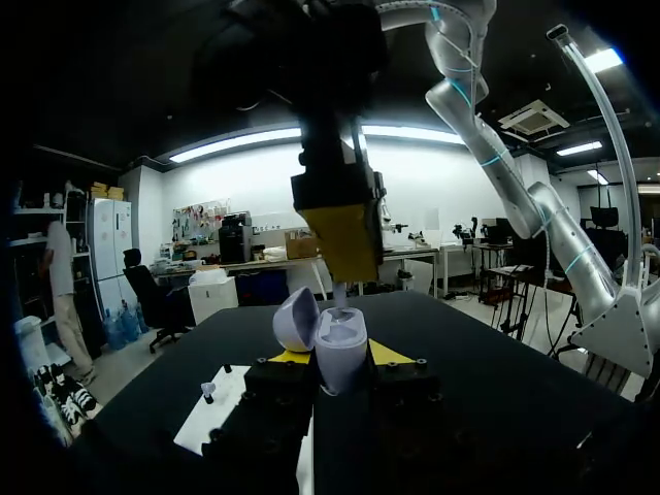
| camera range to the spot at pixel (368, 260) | 83 mm |
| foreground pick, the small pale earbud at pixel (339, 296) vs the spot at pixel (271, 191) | the small pale earbud at pixel (339, 296) |
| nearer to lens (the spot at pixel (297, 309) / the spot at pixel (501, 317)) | the spot at pixel (297, 309) |
